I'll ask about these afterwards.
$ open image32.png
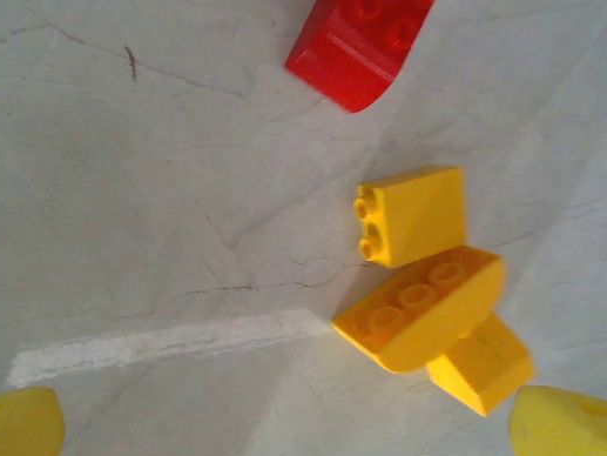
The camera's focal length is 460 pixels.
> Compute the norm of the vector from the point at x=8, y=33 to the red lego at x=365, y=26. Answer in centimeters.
10.4 centimeters
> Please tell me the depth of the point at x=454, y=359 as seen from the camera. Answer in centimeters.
19.1 centimeters
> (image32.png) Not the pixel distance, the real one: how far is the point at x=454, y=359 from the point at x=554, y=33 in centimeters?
15.0 centimeters
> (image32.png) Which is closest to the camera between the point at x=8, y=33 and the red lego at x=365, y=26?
the point at x=8, y=33
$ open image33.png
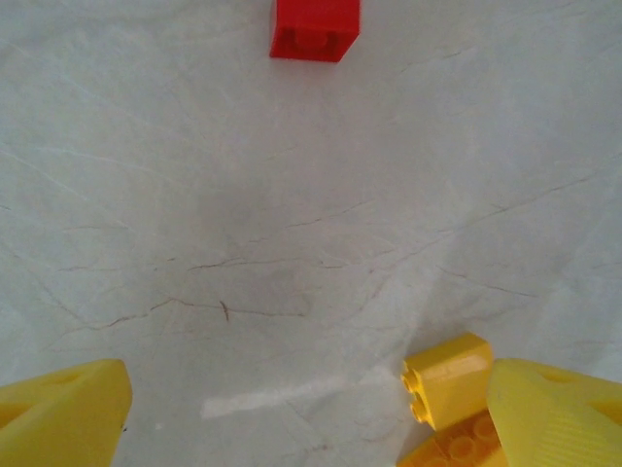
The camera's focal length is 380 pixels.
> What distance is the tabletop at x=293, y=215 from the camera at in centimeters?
17.4 centimeters
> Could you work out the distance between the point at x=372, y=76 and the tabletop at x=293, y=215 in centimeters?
7.4 centimeters
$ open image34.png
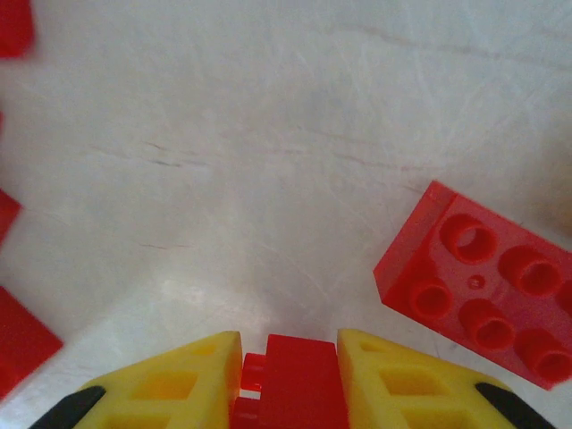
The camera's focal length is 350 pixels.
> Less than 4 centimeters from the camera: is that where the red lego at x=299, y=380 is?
no
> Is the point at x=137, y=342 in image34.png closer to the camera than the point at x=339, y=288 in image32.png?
yes
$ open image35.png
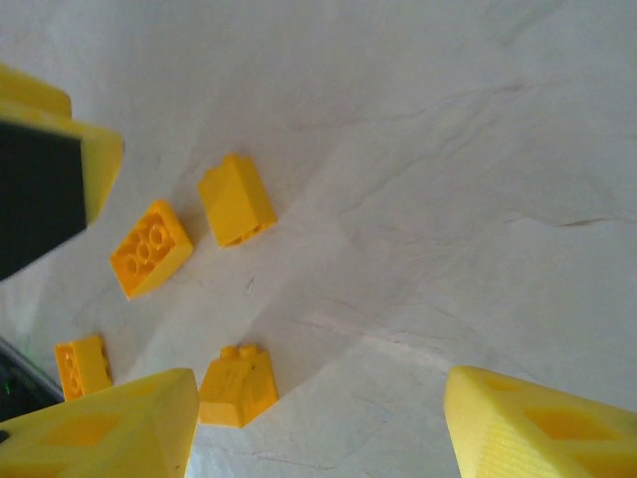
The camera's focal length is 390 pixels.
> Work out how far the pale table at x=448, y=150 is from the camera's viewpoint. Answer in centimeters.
15.7 centimeters
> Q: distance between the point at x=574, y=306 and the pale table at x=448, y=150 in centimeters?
7.4 centimeters
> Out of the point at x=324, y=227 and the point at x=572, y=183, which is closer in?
the point at x=572, y=183
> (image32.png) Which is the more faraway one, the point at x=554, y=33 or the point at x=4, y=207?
the point at x=554, y=33
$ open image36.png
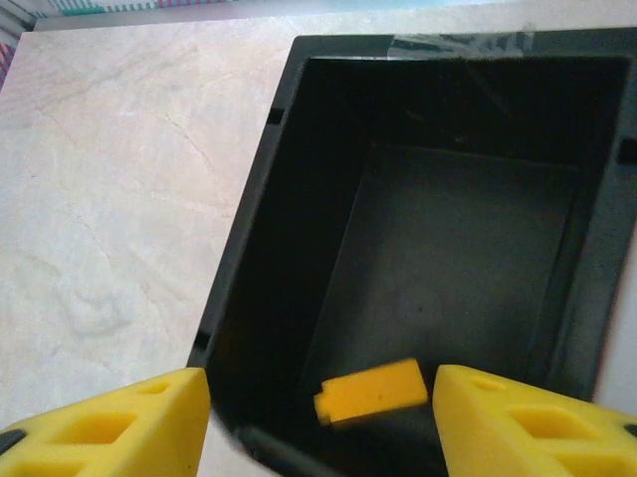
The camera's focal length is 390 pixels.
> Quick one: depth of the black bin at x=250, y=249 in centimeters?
15.4 centimeters
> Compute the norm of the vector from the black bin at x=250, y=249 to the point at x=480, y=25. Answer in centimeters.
17.2 centimeters
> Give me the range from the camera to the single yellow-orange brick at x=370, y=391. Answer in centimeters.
15.3 centimeters
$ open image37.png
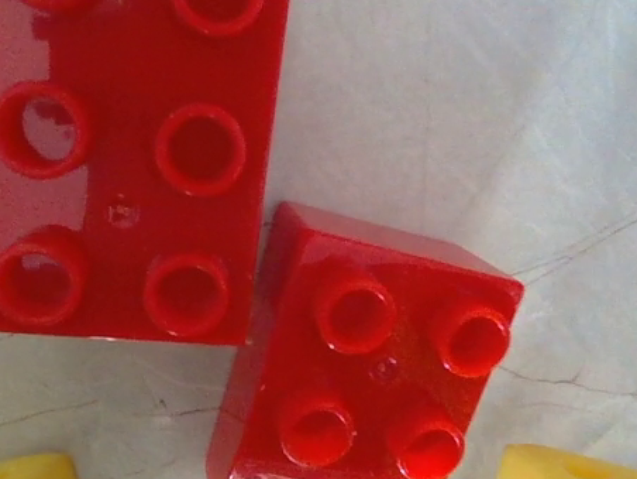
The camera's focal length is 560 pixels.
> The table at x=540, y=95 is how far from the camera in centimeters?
8.8 centimeters
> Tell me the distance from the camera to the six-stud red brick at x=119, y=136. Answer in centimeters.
5.8 centimeters
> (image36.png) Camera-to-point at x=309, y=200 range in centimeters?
17.9 centimeters
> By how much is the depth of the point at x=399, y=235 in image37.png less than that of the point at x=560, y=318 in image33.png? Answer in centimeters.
12.2 centimeters
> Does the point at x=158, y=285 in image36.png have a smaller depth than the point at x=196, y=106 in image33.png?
no
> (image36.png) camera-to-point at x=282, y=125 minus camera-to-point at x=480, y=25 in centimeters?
-5.4 centimeters
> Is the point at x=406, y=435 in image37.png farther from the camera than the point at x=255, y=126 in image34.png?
no
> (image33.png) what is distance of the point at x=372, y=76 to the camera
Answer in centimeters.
17.5 centimeters
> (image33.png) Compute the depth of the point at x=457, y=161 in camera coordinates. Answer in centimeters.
18.6 centimeters
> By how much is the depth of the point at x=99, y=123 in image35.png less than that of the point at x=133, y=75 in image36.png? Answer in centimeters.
5.4 centimeters
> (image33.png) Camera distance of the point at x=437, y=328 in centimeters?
19.1 centimeters
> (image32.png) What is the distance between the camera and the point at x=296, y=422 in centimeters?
18.8 centimeters
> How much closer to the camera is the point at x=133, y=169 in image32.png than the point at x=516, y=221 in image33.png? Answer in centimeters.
5.2 centimeters
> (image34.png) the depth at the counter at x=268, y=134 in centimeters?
9.7 centimeters
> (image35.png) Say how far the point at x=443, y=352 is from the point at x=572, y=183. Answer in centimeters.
8.3 centimeters
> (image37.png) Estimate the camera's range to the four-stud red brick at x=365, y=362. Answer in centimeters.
7.0 centimeters
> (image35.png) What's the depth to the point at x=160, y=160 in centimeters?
25.0 centimeters
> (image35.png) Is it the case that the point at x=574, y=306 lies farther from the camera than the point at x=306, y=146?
no
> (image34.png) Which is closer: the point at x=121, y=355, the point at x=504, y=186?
the point at x=504, y=186
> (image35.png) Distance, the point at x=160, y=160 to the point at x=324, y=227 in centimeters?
12.7 centimeters
